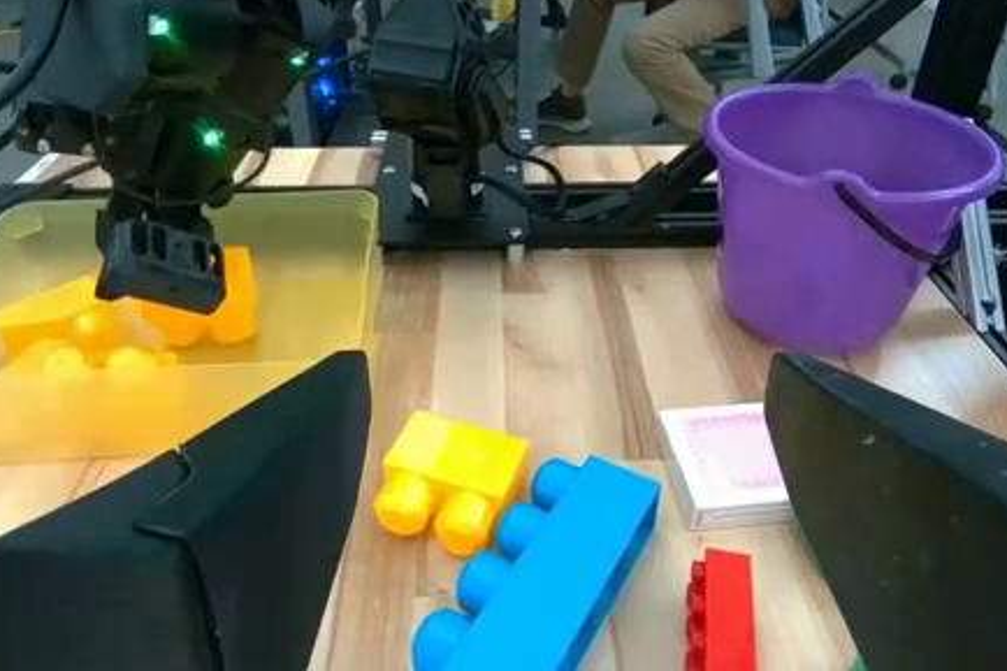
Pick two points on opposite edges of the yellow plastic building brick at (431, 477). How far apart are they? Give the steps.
Physical size ~ 6.3 cm
Edge pixels: (385, 462), (506, 503)
Apparent size = sqrt((506 - 385)**2 + (503 - 462)**2) = 128 px
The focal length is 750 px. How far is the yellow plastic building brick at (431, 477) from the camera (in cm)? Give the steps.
Distance from the camera = focal length * physical size / apparent size = 750 * 6.3 / 128 = 36.9 cm
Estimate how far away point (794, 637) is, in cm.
32.4
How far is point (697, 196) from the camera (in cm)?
61.2
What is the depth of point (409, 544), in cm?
36.4
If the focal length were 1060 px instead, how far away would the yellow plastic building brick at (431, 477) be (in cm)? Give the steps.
Distance from the camera = focal length * physical size / apparent size = 1060 * 6.3 / 128 = 52.2 cm
